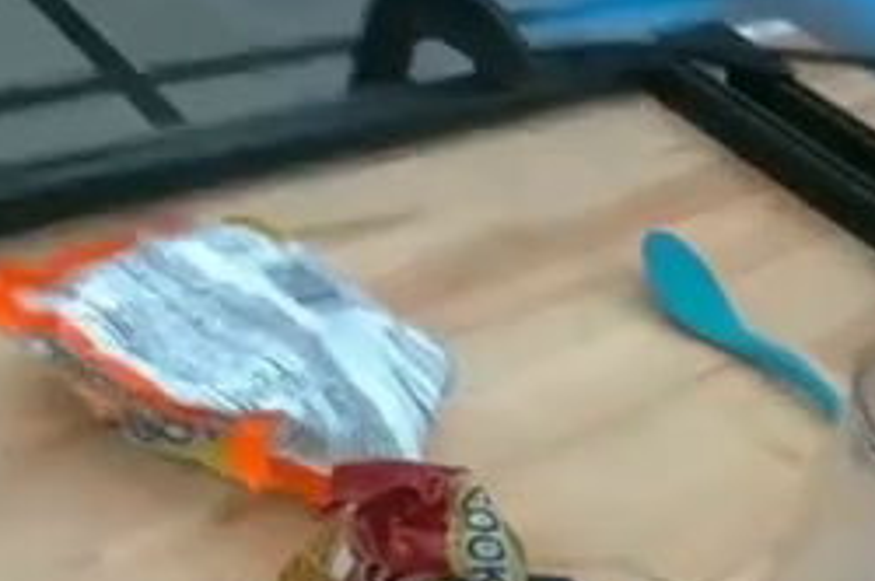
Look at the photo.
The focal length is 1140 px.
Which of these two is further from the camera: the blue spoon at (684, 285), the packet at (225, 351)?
the blue spoon

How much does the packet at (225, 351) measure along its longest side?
13.6 cm

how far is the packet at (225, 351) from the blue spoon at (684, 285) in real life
22.2 cm

